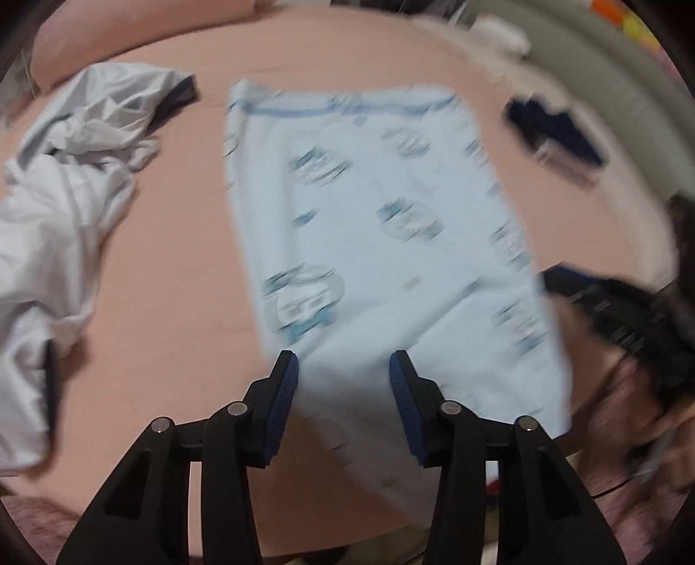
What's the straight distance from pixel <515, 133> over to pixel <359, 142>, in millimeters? approx. 291 mm
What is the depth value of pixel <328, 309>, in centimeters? approx. 13.7 cm
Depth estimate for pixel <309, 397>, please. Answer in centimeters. approx. 12.1 cm
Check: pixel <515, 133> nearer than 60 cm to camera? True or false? true
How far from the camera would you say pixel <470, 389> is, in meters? approx. 0.129 m
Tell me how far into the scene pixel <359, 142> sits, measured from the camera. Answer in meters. approx. 0.193 m
